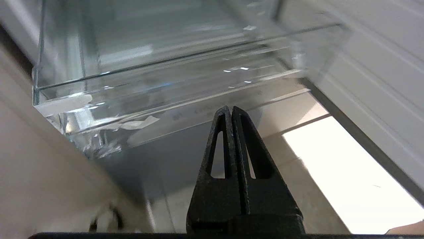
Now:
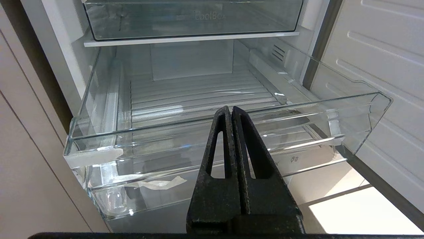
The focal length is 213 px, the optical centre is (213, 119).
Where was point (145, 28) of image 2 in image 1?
out of view
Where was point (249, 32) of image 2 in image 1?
out of view
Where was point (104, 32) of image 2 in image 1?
out of view
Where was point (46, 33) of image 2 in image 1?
out of view
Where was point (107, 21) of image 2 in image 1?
out of view
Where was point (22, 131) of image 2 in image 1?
out of view
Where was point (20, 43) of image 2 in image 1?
out of view
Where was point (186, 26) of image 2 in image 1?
out of view
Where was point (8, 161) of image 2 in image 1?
out of view
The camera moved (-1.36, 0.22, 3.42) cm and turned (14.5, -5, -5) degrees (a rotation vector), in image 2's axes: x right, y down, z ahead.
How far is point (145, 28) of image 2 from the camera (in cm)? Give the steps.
In image 1: out of view, so can't triangulate
Estimated depth ≈ 39.5 cm
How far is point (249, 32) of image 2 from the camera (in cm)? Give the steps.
In image 1: out of view, so can't triangulate
Estimated depth ≈ 45.3 cm
